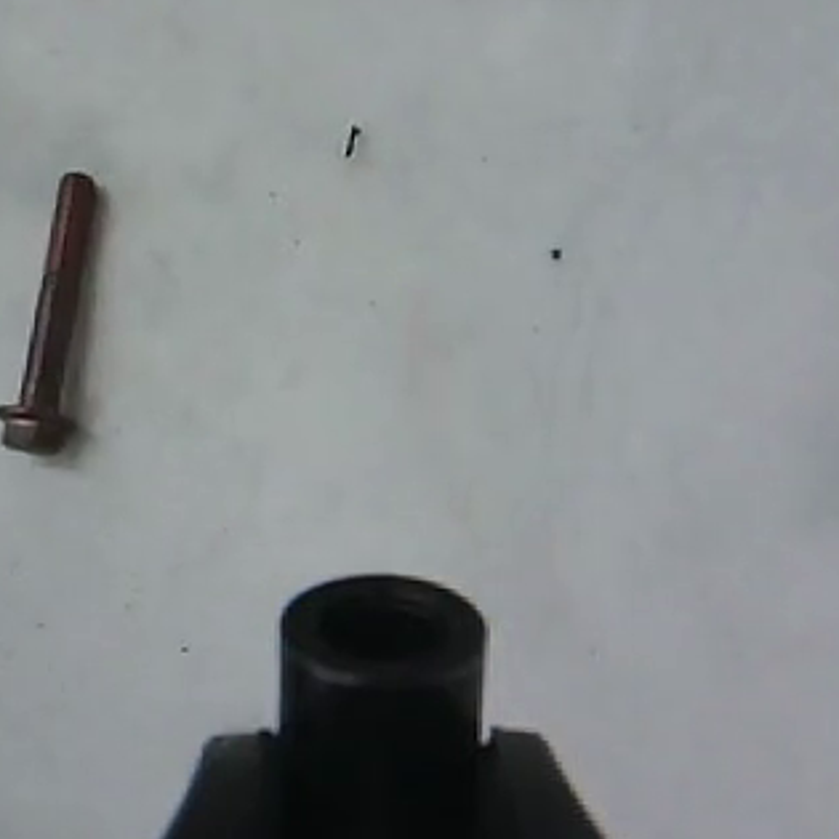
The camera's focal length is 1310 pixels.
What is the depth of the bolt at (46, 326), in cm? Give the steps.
True size ≈ 7.3 cm
Endpoints: (33, 454), (62, 175)
Size in pixels = √((62 - 33)² + (454 - 175)²) = 281 px
Distance from the camera = focal length × true size / size in pixels = 1310 × 7.3 / 281 = 34.0 cm
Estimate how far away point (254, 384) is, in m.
0.32
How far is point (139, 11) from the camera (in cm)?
34.7
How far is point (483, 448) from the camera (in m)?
0.31
